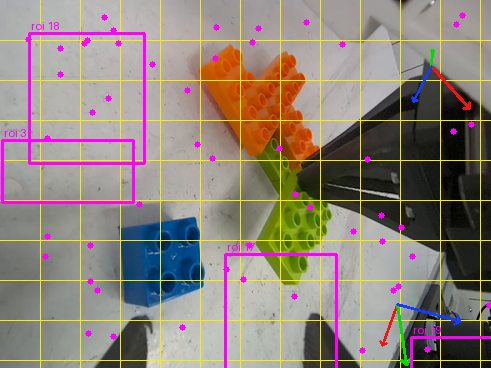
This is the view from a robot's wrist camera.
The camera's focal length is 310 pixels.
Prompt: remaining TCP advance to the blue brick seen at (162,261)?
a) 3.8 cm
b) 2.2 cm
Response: a

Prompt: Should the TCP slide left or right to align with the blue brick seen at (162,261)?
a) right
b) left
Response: b

